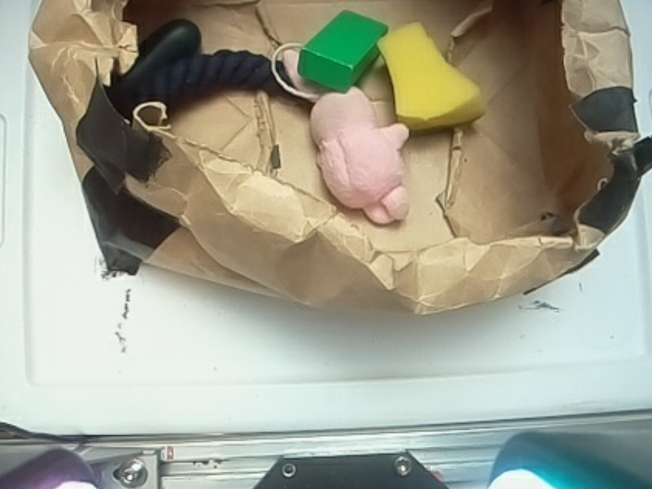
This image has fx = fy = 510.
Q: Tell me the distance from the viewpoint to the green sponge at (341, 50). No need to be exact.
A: 32 centimetres.
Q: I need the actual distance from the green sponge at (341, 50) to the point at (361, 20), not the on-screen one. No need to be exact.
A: 3 centimetres.
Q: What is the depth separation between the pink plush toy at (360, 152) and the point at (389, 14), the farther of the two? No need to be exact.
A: 5 centimetres.
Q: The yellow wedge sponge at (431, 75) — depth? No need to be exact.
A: 32 centimetres.
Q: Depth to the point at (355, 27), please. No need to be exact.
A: 33 centimetres.
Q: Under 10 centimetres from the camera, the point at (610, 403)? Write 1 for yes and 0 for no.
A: 0
